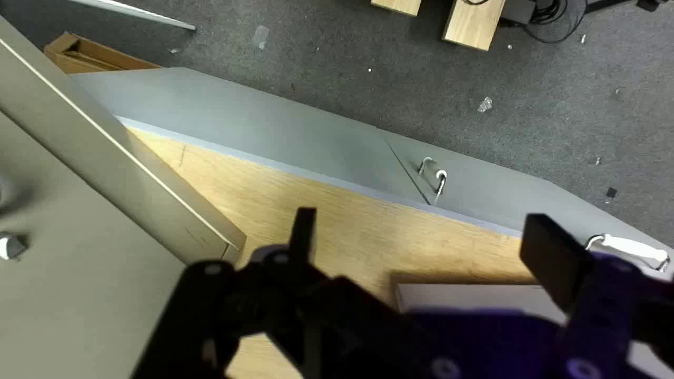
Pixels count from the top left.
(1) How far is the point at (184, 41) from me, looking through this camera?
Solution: 127.8 centimetres
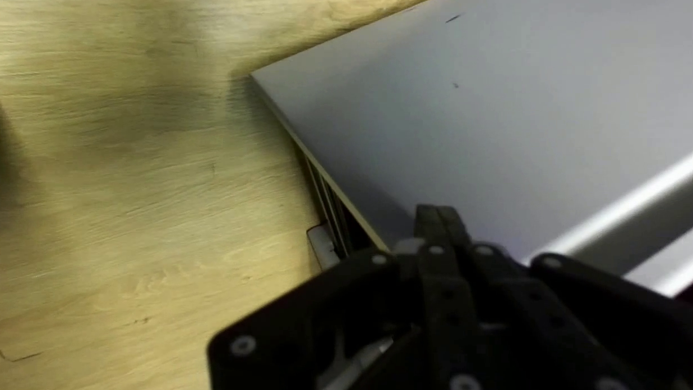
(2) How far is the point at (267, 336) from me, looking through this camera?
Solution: 8.8 centimetres
